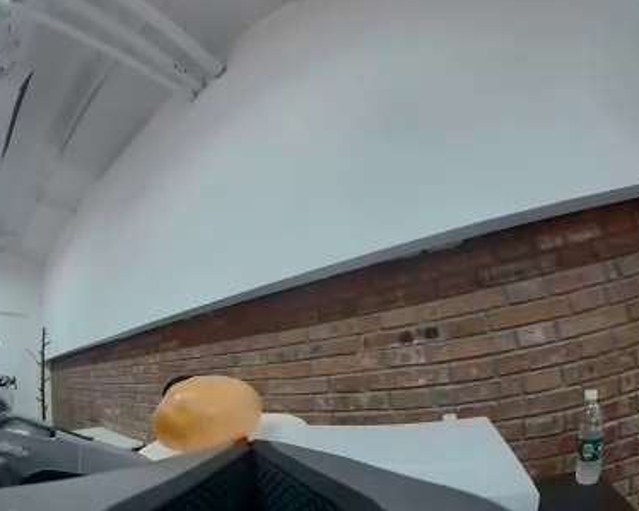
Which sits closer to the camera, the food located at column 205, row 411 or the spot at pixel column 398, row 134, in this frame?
The food located at column 205, row 411
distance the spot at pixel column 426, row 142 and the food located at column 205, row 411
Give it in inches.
32.8 inches
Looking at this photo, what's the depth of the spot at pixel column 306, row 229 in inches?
32.2 inches
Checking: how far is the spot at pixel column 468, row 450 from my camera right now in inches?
11.8 inches
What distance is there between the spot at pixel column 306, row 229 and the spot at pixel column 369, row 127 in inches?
15.3 inches
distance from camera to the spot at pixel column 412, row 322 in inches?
29.2 inches
